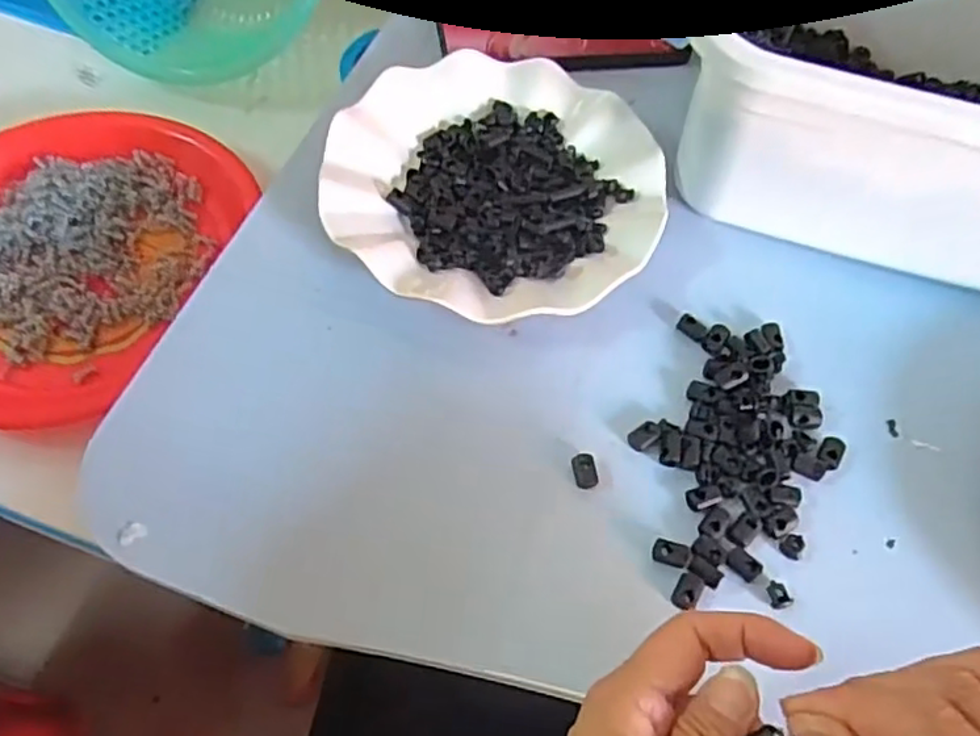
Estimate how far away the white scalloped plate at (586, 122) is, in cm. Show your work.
Endpoints: (318, 185), (666, 185)
True size ≈ 19.3 cm
Size in pixels = 666 - 318 = 348 px
Focal length ≈ 780 px
Distance from the camera = focal length * true size / size in pixels = 780 * 19.3 / 348 = 43.3 cm
